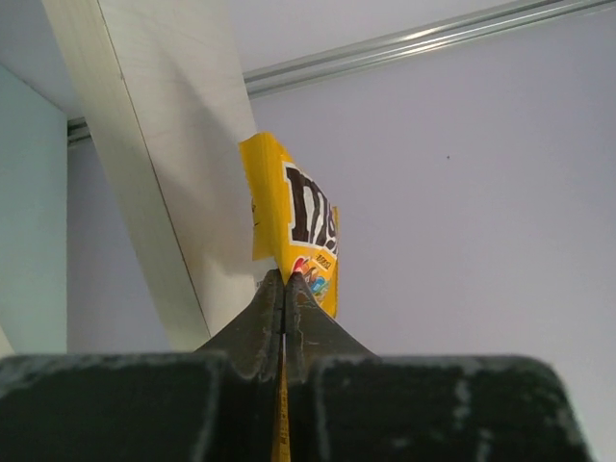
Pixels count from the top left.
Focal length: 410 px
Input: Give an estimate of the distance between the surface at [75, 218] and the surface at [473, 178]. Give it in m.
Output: 0.609 meters
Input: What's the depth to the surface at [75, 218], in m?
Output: 0.648 meters
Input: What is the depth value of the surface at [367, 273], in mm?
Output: 566 millimeters
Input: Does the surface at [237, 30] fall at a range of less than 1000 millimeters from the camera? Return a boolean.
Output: True
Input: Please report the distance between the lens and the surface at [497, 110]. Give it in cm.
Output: 60.2 centimeters
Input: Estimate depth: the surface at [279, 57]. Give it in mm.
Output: 622 millimeters
